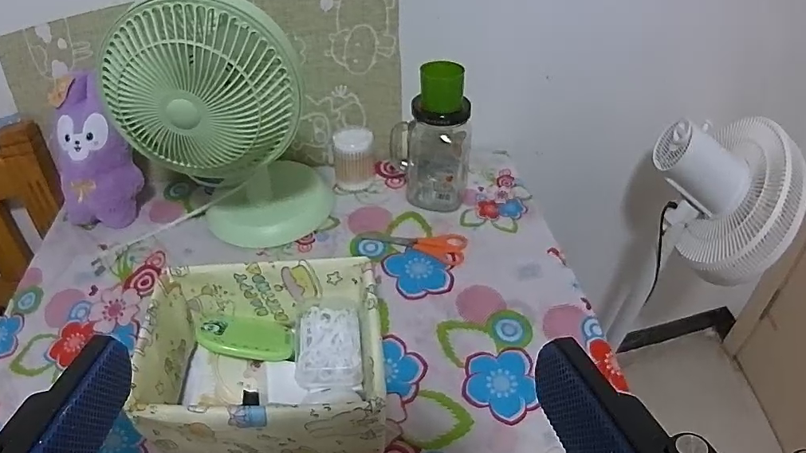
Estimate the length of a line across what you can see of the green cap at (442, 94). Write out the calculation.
Actual span: about 6.4 cm
Endpoints: (442, 60), (442, 114)
Span in the image = 114 - 60 = 54 px
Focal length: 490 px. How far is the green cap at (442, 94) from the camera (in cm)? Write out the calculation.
Distance = focal length * actual span / span in the image = 490 * 6.4 / 54 = 58.1 cm
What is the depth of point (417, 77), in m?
0.687
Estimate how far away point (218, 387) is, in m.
0.410
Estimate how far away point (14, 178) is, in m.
0.693
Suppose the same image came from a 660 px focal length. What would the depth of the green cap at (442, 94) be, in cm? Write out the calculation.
Distance = focal length * actual span / span in the image = 660 * 6.4 / 54 = 78.2 cm
